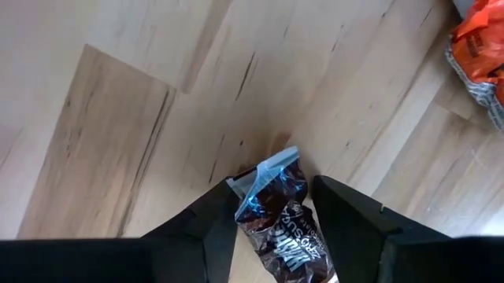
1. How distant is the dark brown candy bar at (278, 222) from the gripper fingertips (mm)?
23 millimeters
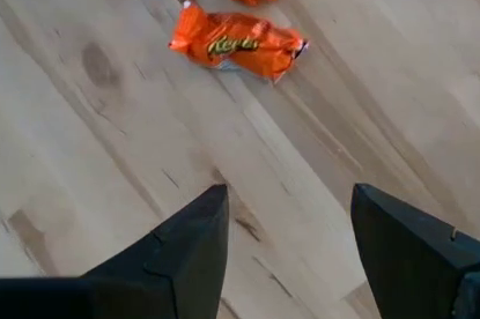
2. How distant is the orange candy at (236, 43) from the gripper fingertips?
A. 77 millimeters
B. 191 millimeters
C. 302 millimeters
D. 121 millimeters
D. 121 millimeters
